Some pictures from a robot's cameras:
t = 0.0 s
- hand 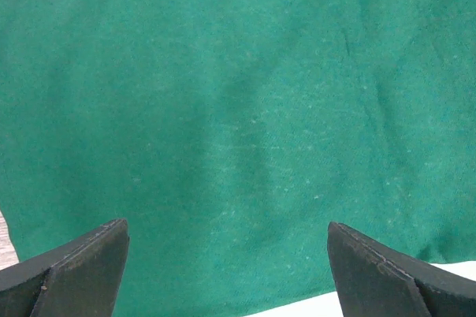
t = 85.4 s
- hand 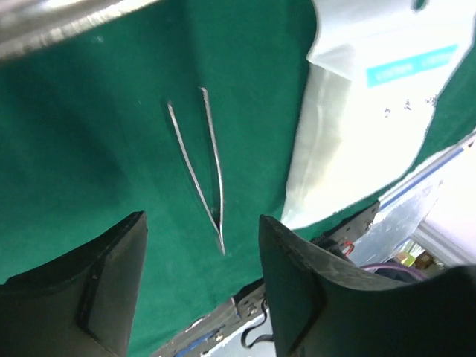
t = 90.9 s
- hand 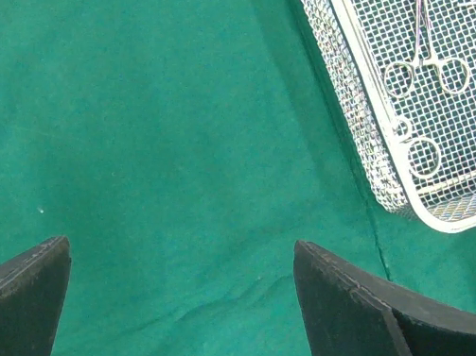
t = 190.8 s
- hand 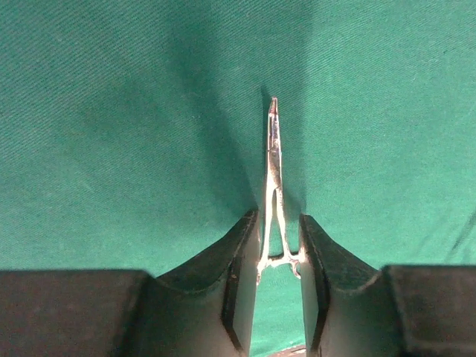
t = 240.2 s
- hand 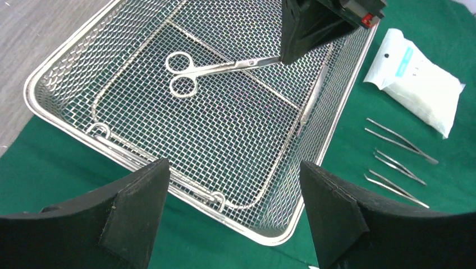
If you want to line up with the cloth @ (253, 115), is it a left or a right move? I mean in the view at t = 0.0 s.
right
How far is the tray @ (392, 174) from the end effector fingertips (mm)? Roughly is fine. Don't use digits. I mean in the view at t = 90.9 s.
one hundred seventy-eight millimetres
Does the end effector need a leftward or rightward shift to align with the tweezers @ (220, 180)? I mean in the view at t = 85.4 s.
right
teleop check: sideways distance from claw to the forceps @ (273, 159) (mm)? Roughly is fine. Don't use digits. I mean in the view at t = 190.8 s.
left by one millimetre
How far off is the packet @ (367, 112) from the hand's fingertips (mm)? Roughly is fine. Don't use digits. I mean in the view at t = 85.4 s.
ninety-eight millimetres
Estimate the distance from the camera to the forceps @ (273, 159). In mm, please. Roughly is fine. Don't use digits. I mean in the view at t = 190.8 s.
one hundred twenty-six millimetres
